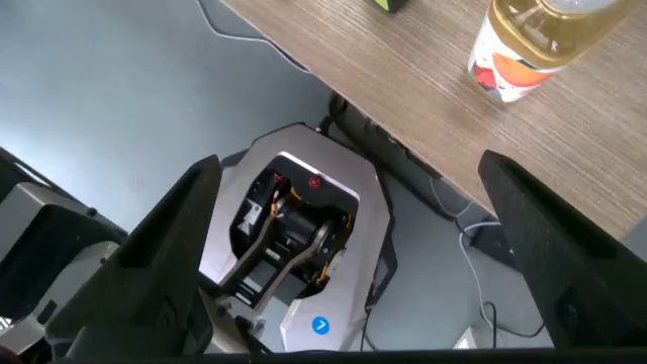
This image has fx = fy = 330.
closer to viewer pixel (529, 228) vs pixel (137, 95)	pixel (529, 228)
lens-to-pixel (558, 284) distance (metres)	0.08
farther of pixel (589, 235) and pixel (319, 199)	pixel (319, 199)
range pixel (137, 95) to pixel (529, 228) (metres)	1.45
pixel (357, 166) → pixel (585, 16) length (metres)	0.67
range to pixel (585, 16) (metres)	0.15
pixel (357, 166) depth (metres)	0.82
